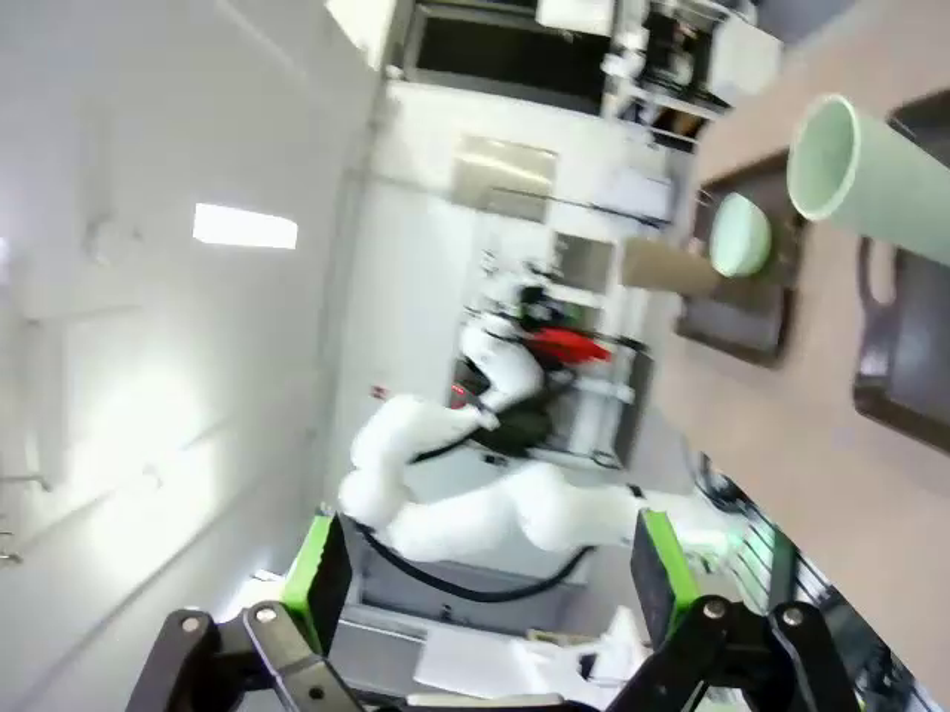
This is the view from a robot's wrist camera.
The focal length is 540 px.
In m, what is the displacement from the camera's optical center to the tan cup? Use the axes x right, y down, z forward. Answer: 0.273, -0.161, 0.813
